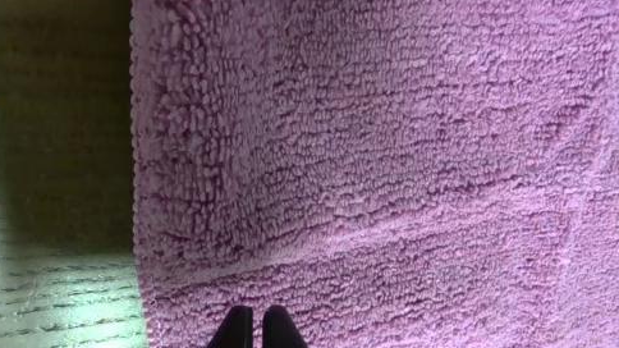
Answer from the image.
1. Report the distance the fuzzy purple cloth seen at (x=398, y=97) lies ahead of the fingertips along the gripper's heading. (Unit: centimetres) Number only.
3.1
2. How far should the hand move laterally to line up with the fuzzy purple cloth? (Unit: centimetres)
3.7 right
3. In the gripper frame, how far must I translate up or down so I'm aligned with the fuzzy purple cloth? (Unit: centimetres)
4.5 up
